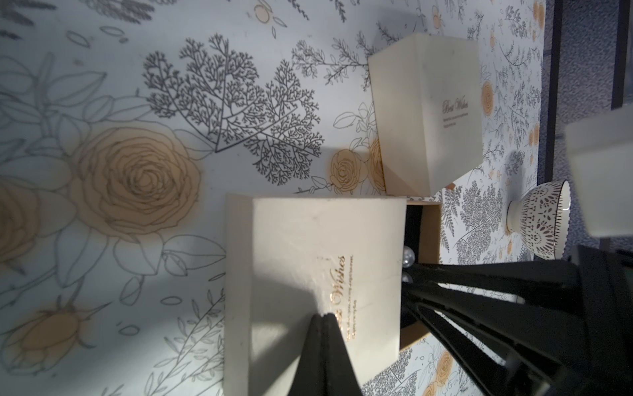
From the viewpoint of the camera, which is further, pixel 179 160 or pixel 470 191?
pixel 470 191

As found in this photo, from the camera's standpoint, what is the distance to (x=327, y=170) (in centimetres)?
14.0

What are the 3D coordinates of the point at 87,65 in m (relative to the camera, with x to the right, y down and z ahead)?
(-0.079, -0.043, 0.078)

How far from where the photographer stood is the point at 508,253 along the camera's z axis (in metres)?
0.374

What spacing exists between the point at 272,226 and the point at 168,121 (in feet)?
0.197

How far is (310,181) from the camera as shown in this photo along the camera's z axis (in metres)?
0.134

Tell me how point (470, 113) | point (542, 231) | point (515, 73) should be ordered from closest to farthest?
1. point (470, 113)
2. point (542, 231)
3. point (515, 73)

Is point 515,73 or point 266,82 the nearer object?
point 266,82

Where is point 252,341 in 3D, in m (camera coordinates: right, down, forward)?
(-0.023, 0.048, 0.081)

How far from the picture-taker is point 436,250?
0.538 feet

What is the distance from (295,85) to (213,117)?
48 millimetres

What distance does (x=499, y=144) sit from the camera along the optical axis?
12.54 inches

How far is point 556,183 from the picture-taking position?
31.3 cm

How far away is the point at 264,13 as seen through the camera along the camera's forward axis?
0.366ft

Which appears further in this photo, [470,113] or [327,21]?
[470,113]

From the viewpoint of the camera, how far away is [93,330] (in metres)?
0.083

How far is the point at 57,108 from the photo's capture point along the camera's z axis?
0.075 m

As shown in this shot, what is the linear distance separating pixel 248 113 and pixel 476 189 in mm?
290

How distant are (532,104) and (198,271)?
0.576 metres

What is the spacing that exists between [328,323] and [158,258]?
73 millimetres

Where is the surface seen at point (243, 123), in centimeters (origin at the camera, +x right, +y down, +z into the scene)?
(-3.5, -3.4, 10.9)

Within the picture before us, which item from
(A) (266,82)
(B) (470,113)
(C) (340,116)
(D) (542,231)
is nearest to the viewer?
(A) (266,82)

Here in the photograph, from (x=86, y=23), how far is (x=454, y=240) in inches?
12.17
